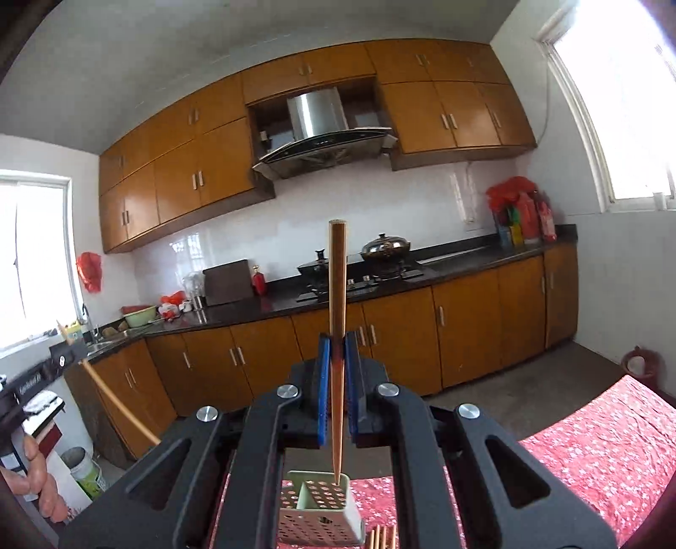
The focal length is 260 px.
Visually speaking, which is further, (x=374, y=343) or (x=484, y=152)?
(x=484, y=152)

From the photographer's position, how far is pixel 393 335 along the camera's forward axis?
53.46 inches

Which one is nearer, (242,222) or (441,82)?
(441,82)

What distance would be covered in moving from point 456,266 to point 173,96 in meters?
2.642

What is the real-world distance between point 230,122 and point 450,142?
1.465m

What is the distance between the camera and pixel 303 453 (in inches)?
46.43

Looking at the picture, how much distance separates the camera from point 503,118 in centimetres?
134.7

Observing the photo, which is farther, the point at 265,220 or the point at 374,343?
the point at 265,220

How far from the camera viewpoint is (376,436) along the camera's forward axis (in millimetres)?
64

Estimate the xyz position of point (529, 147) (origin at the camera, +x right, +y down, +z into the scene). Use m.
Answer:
(1.437, -0.953, 1.387)

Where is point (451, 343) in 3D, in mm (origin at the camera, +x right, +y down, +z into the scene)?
(648, 392, 1350)

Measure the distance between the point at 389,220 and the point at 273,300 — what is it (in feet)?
3.259

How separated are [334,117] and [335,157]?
278 millimetres

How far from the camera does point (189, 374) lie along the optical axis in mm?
1469

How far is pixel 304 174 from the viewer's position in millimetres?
1851

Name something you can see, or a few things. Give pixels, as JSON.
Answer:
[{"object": "tablecloth", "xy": [604, 444]}, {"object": "holder", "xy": [321, 507]}]

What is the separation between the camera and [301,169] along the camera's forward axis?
1.725 meters

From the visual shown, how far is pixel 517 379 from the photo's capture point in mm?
1265
